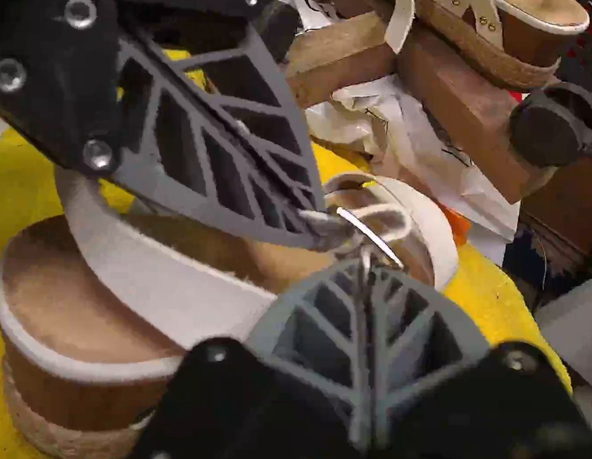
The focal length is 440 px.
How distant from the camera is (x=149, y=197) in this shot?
86 millimetres

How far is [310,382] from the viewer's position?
69mm

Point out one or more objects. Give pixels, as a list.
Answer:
- small metal buckle (370,234)

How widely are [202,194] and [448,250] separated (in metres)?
0.17

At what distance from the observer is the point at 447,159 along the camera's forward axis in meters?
0.34

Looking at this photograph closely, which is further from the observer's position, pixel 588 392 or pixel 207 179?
pixel 588 392

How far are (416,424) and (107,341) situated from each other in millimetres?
79

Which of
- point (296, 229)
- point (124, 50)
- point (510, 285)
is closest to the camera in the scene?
point (124, 50)

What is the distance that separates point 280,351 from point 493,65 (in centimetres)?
26.6

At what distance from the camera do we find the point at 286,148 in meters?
0.11

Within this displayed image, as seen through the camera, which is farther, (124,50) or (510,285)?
(510,285)

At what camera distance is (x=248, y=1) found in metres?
0.08

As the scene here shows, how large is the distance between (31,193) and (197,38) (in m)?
0.14

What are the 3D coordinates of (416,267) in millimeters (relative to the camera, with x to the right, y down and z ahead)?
(64, 22, 231)

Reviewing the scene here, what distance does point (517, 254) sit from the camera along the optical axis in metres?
1.76

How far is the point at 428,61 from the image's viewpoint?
0.29 metres

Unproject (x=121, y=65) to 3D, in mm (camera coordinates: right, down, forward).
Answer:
(-33, -29, 78)

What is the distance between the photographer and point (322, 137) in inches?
13.16
